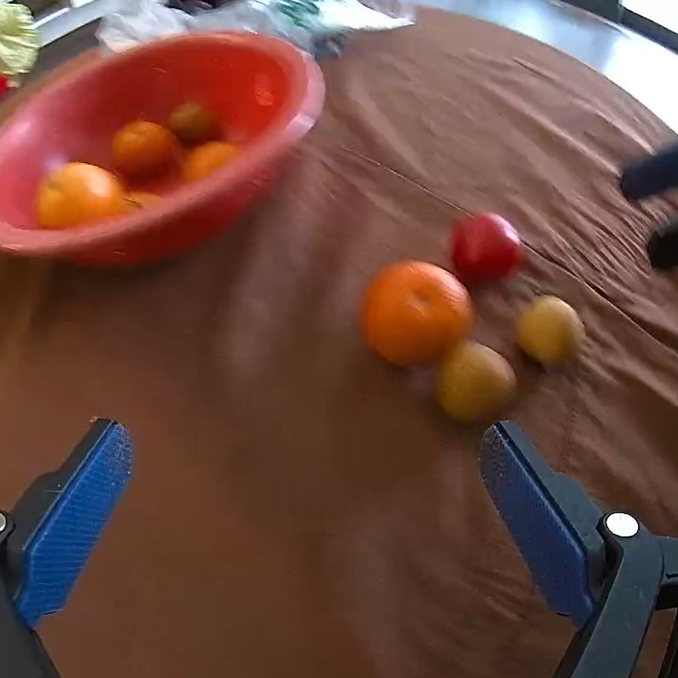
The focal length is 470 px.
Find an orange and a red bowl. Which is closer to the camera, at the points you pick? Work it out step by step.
Orange: at (416, 313), depth ≈ 15.6 cm
Red bowl: at (262, 89), depth ≈ 25.3 cm
Comparison: 15.6 < 25.3
Closer: orange
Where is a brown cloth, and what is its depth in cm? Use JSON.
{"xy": [303, 602], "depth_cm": 12.8}
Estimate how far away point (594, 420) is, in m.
0.151
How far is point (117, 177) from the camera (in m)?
0.268
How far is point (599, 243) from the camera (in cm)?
20.2
